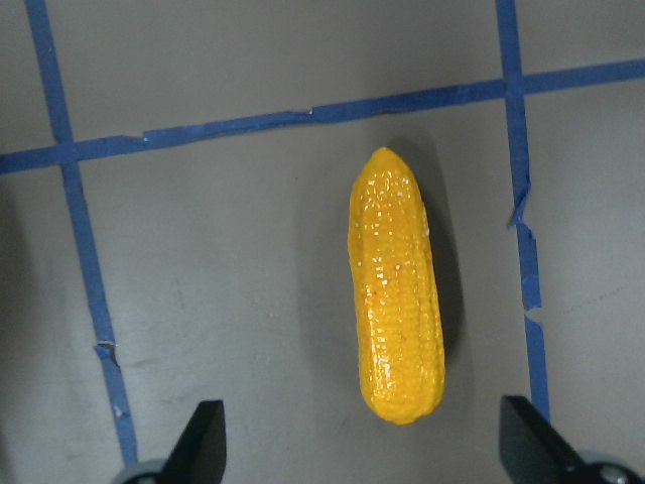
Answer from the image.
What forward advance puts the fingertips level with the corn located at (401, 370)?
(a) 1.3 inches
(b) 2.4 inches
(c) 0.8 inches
b

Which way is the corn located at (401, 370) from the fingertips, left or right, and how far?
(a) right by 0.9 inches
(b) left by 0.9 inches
a

